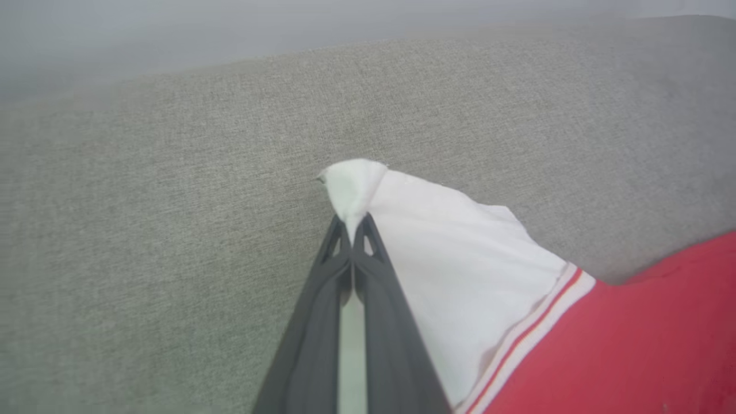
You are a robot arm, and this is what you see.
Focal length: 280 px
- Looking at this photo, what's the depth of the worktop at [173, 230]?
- roughly 15.1cm
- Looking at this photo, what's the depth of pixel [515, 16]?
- roughly 39.5cm
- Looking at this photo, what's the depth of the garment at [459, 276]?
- roughly 15.4cm
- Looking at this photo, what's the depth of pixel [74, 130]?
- roughly 16.7cm
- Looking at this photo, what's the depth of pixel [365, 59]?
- roughly 21.7cm
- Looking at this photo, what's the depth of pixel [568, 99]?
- roughly 22.7cm
